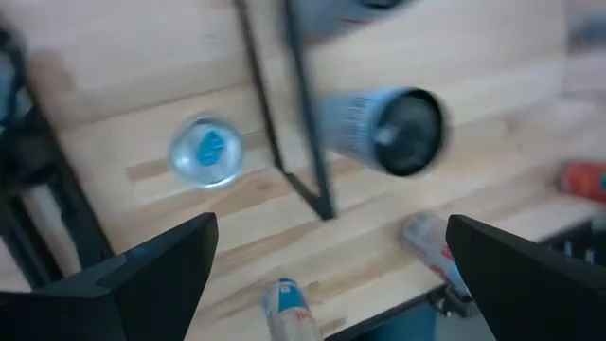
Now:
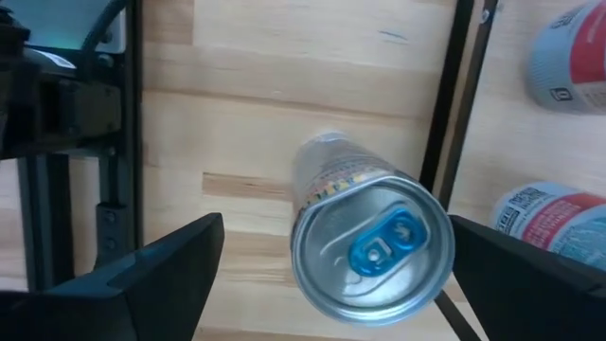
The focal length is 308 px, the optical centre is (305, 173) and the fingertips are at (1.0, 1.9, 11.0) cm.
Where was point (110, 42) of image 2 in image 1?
[19, 108]
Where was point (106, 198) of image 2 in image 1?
[64, 210]
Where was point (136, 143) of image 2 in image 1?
[69, 166]
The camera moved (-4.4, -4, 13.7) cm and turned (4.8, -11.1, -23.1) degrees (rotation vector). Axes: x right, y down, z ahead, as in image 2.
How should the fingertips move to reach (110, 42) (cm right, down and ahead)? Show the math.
Match in image 1: (19, 108)
Lens distortion: too large to triangulate
Estimated depth ≈ 18.3 cm
Right of the camera ≈ -11.8 cm
Down from the camera ≈ -7.9 cm
From the fingertips = (right, down, depth) − fingertips = (-11.8, -7.9, 18.3) − (1.0, 1.9, 11.0) = (-12.8, -9.8, 7.3) cm
Between the fingers? no
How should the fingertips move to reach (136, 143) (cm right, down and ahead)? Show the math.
Match in image 1: (69, 166)
Lens distortion: small, but the parallax is too slight for a reliable depth
Estimated depth ≈ 21.3 cm
Right of the camera = (x − centre x) × depth / focal length = (136 − 305) × 21.3 / 308 = -11.7 cm
Down from the camera = (y − centre y) × depth / focal length = (143 − 173) × 21.3 / 308 = -2.1 cm
From the fingertips = (right, down, depth) − fingertips = (-11.7, -2.1, 21.3) − (1.0, 1.9, 11.0) = (-12.7, -4.0, 10.3) cm
Between the fingers? no
